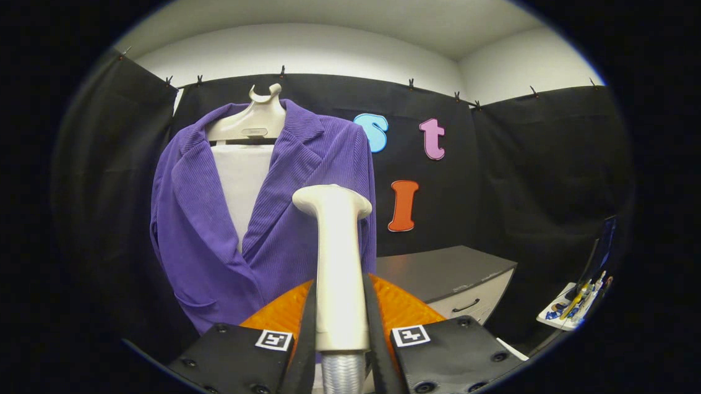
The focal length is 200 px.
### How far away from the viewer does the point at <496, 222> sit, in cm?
109.7 cm

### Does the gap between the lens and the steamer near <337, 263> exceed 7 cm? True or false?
True

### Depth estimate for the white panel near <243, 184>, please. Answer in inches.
11.9 in

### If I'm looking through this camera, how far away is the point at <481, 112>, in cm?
118.2 cm

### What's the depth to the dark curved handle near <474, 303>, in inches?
17.1 in

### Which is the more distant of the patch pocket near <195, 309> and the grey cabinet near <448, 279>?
The grey cabinet

